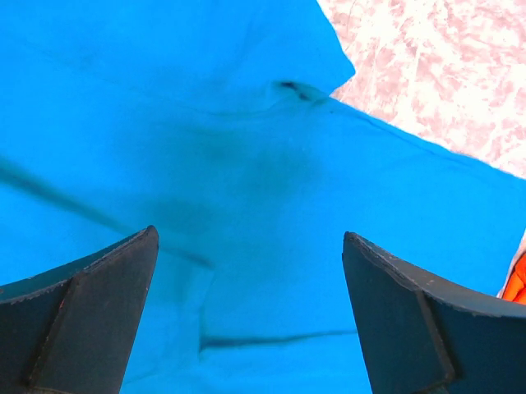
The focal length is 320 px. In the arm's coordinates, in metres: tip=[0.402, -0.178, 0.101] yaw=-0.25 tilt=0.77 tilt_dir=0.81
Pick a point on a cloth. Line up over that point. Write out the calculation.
Cloth: pixel (137, 125)
Going straight down, the gripper lands at: (199, 197)
Offset right in the image ≈ -0.038 m
Offset up in the image ≈ 0.050 m
Image right, in the arm's axes = (cos(yaw), sin(yaw)) = (cos(-0.25), sin(-0.25)) = (0.969, -0.247)
Image up, in the arm's axes = (-sin(yaw), cos(yaw)) = (0.247, 0.969)
Move = offset right × image right + offset up × image up = -0.038 × (0.969, -0.247) + 0.050 × (0.247, 0.969) = (-0.024, 0.058) m
New position = tip + move = (0.402, -0.178) + (-0.024, 0.058) = (0.378, -0.120) m
Length of the move = √((-0.024)² + 0.058²) = 0.063 m
Lined up before the move (within 0.02 m)? 0.063 ≥ 0.02, so no
